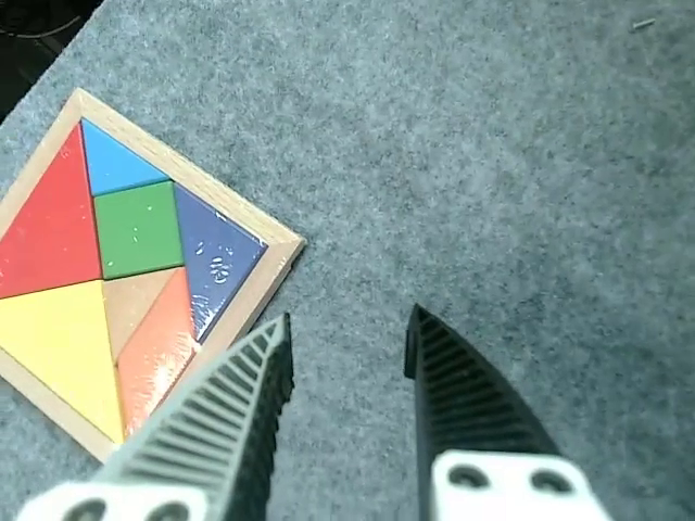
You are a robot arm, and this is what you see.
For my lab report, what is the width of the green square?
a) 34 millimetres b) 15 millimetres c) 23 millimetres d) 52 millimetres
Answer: a
